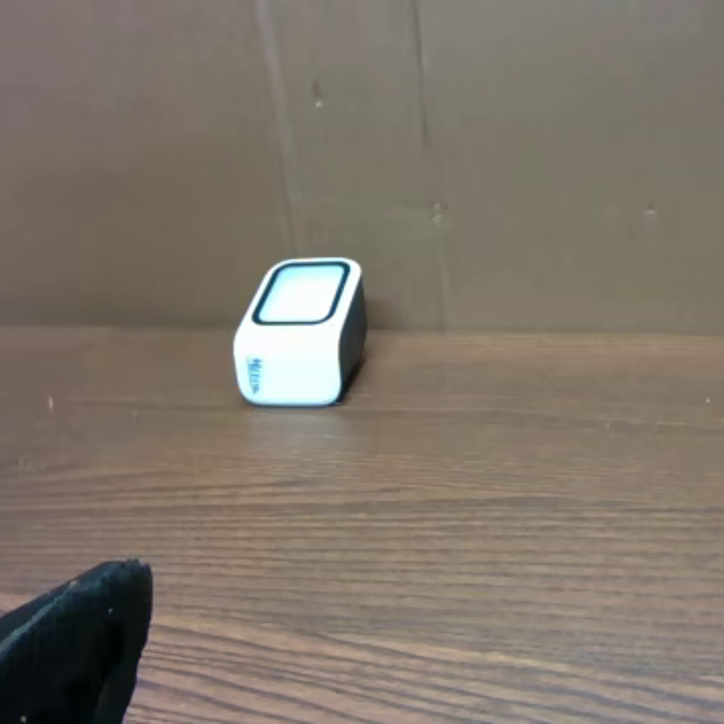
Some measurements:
[request] In this image, is the white barcode scanner less than 0.7 meters from the tips of the fingers?
[reply] Yep.
